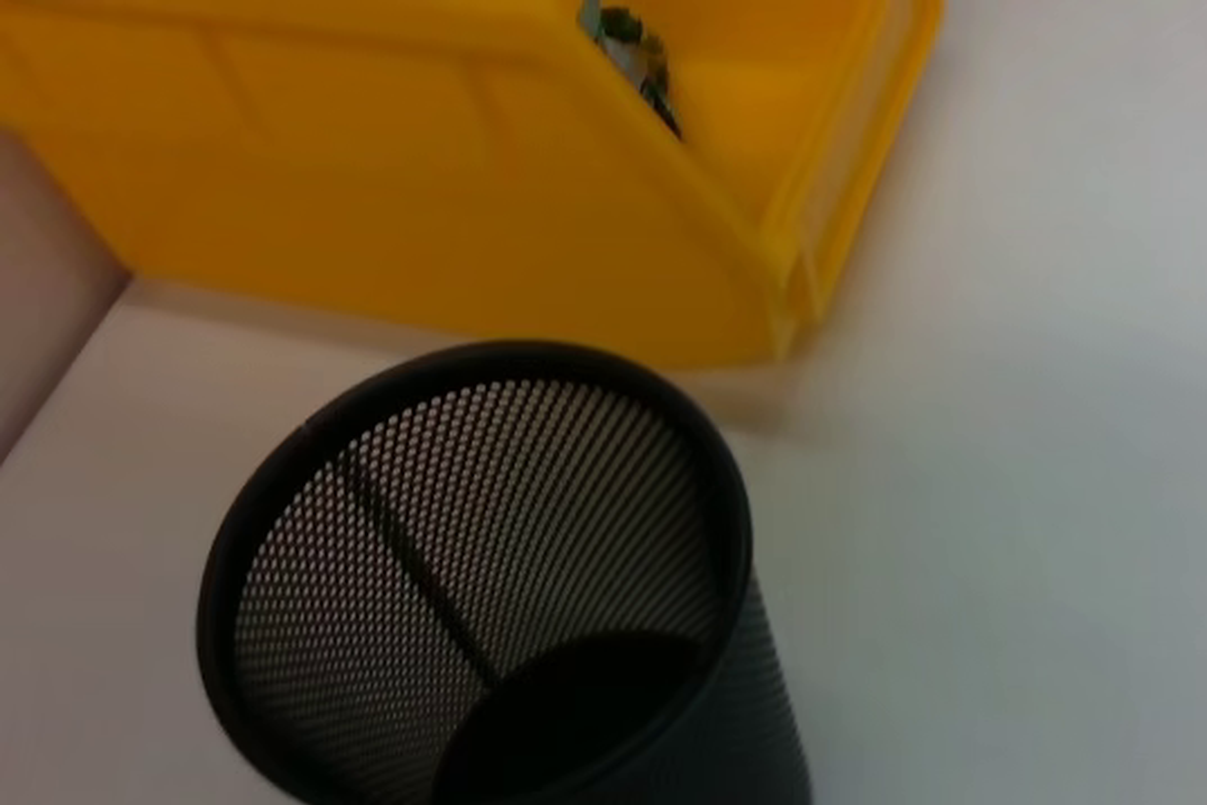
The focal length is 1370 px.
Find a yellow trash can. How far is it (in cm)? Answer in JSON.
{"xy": [450, 181], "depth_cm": 29.9}
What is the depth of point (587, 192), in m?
0.283
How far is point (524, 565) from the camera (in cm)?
26.8
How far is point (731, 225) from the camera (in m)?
0.271
